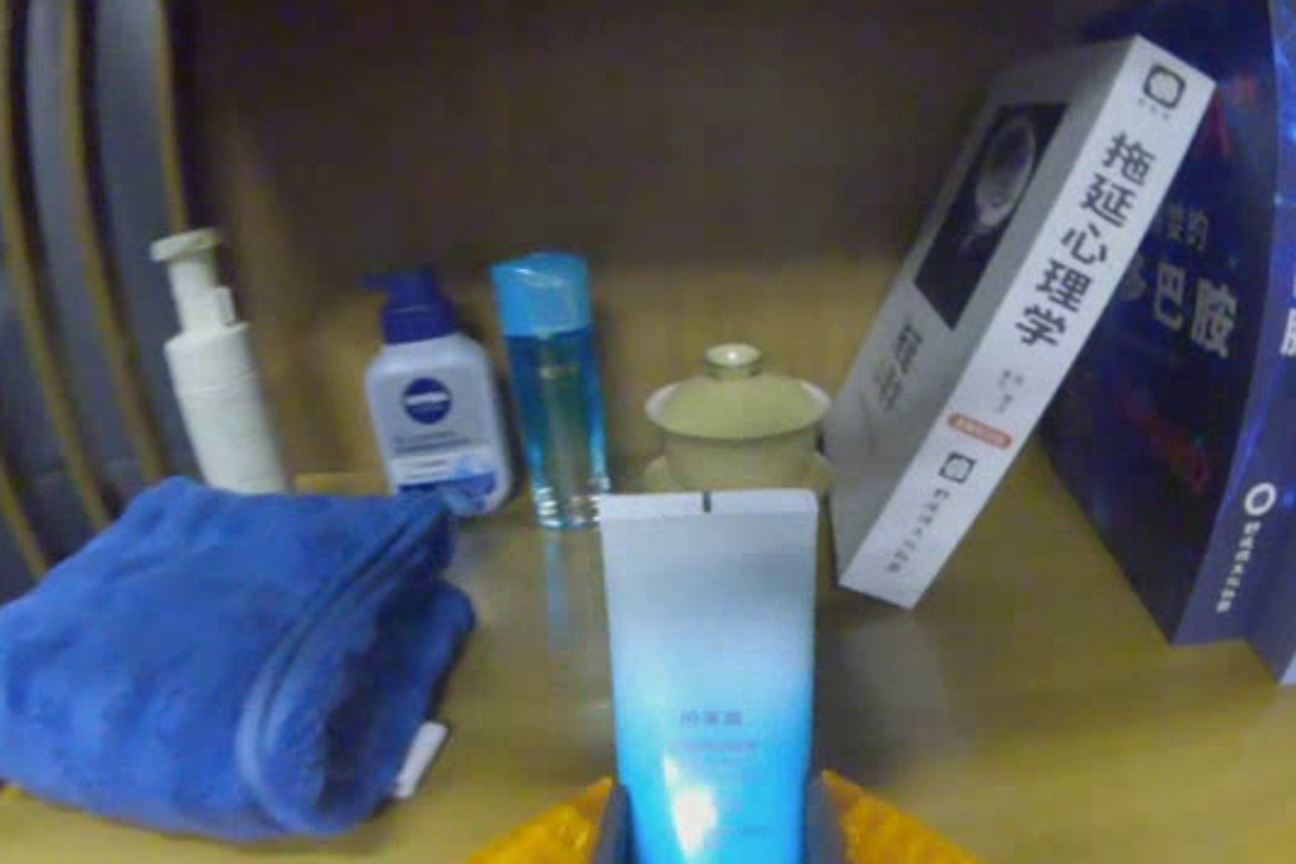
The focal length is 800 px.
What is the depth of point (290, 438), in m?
0.429
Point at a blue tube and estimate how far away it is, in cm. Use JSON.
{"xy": [707, 724], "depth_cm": 13.5}
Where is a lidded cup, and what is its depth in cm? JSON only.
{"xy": [736, 423], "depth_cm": 33.0}
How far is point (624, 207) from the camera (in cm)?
37.8
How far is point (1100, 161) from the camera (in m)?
0.211
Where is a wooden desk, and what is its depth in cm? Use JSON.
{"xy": [1139, 770], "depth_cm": 21.0}
